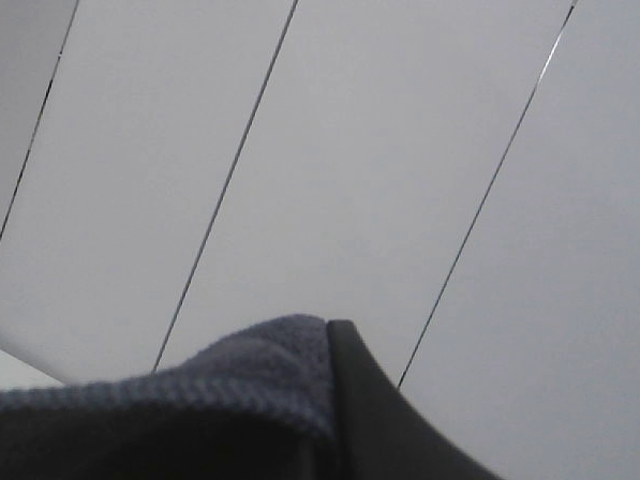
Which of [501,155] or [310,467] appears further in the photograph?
[501,155]

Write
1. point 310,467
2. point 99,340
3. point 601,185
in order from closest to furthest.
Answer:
point 310,467 → point 601,185 → point 99,340

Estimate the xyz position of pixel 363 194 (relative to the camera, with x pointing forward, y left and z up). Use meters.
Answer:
(0.788, -0.065, 0.067)

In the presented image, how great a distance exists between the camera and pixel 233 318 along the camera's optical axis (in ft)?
2.795

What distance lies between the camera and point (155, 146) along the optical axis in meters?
0.821

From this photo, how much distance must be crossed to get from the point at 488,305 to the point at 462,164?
21.1 cm

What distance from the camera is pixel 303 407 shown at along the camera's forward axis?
0.271ft

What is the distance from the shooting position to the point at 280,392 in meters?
0.087

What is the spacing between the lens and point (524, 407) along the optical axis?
0.809 meters

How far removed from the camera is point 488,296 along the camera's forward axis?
79.0 centimetres

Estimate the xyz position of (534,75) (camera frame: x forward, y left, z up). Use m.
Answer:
(0.733, -0.293, 0.225)

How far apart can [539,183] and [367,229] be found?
0.250 metres

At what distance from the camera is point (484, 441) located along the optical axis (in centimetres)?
82.7

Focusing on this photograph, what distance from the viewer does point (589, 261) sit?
2.502 ft

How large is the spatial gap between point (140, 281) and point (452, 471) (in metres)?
0.860

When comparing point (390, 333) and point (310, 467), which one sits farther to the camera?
point (390, 333)

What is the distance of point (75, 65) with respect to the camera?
821mm

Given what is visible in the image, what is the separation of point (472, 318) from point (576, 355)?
153mm

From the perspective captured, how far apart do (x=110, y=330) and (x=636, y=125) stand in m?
0.848

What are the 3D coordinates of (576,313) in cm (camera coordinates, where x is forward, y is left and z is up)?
(77.6, -36.5, -10.4)

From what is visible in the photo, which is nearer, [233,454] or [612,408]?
[233,454]

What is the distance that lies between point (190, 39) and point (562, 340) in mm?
698

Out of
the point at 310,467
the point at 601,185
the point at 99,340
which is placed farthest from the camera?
the point at 99,340
